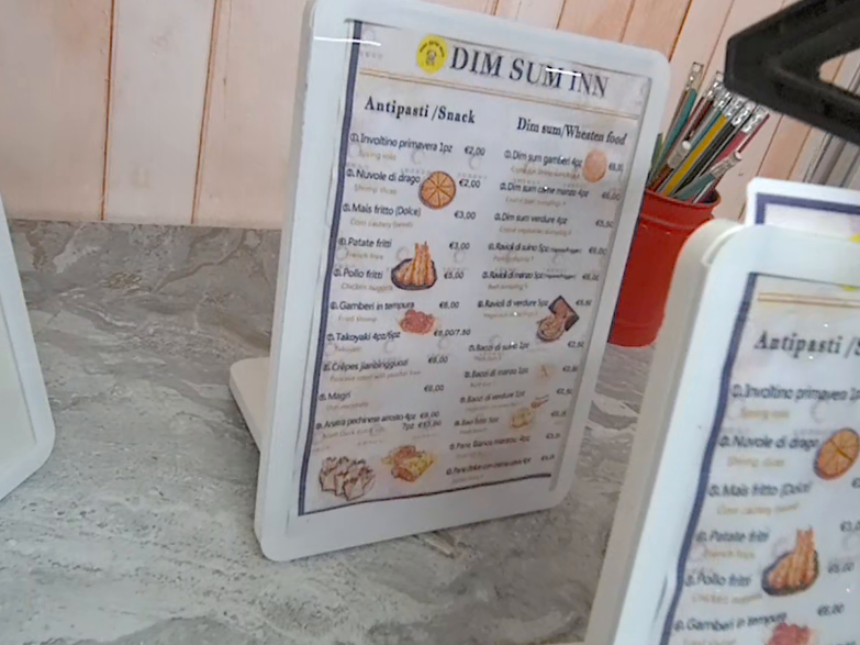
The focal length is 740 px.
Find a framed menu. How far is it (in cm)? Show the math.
Position in the image: (478, 128)
Edge pixels: (382, 539), (494, 18)
Apparent size = √((494 − 382)² + (539 − 18)²) = 533 px
Real size ≈ 21.2 cm
Distance = focal length × real size ÷ apparent size = 740 × 21.2 ÷ 533 = 29.4 cm
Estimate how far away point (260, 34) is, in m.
0.51
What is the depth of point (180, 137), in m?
0.52
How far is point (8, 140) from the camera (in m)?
0.46
